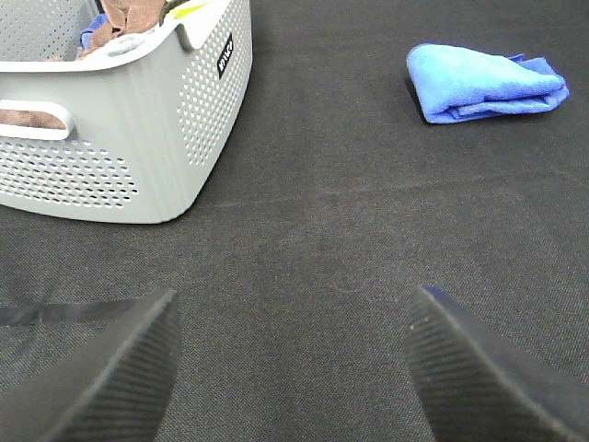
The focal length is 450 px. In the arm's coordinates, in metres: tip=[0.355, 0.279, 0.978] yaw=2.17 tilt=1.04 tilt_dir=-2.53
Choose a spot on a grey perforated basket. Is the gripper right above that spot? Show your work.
Grey perforated basket: at (138, 138)
Spot straight below the gripper: below the image
Offset right in the image ≈ -0.121 m
Offset up in the image ≈ 0.213 m
Image right, in the arm's axes = (cos(yaw), sin(yaw)) = (cos(2.17), sin(2.17)) = (-0.564, 0.826)
Image up, in the arm's axes = (-sin(yaw), cos(yaw)) = (-0.826, -0.564)
Move = offset right * image right + offset up * image up = -0.121 * (-0.564, 0.826) + 0.213 * (-0.826, -0.564) = (-0.108, -0.220) m
Goal = tip + move = (0.355, 0.279) + (-0.108, -0.220) = (0.247, 0.059) m
Distance to move = sqrt((-0.108)^2 + (-0.220)^2) = 0.245 m
Lined up (within 0.02 m)? 0.245 >= 0.02, so no
